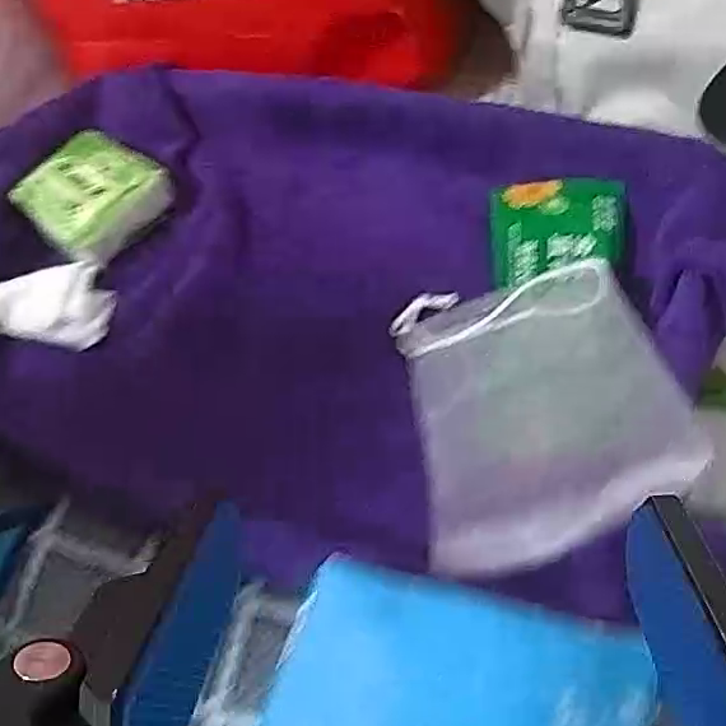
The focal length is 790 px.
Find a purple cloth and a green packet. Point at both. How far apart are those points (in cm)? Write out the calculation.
Purple cloth: at (251, 375), depth ≈ 29.5 cm
Green packet: at (569, 219), depth ≈ 31.3 cm
Gap in the image plane ≈ 13.9 cm
Depth gap = 31.3 - 29.5 = 1.8 cm
Straight-line distance = √(gap in the image plane² + depth gap²) = √(13.9² + 1.8²) = 14.0 cm
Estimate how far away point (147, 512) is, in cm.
24.1
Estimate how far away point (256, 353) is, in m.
0.300
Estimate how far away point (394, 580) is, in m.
0.185
